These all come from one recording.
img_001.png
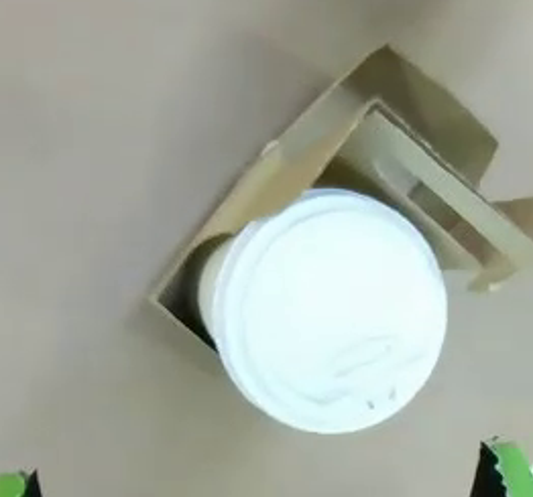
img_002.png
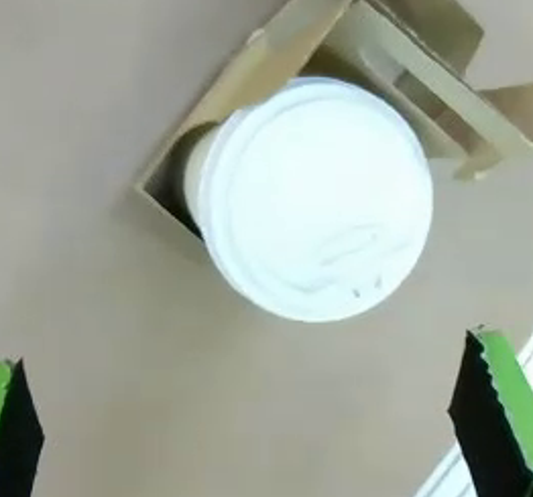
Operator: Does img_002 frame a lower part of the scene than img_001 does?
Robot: Yes
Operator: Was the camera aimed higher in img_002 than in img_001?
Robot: No
